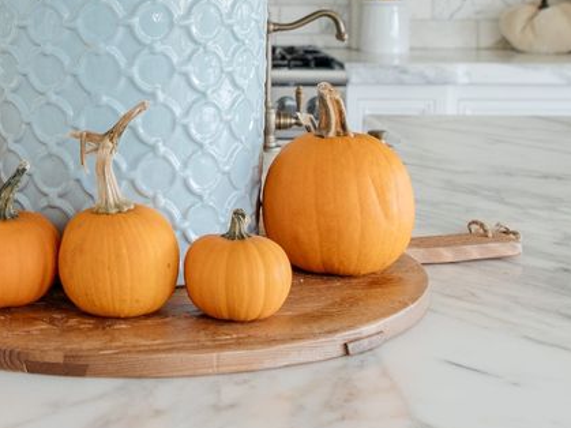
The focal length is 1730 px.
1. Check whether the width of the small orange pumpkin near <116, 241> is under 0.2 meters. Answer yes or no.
yes
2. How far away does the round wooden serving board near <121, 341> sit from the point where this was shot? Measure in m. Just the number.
1.104
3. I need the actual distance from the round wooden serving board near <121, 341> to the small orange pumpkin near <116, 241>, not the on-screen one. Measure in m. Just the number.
0.063
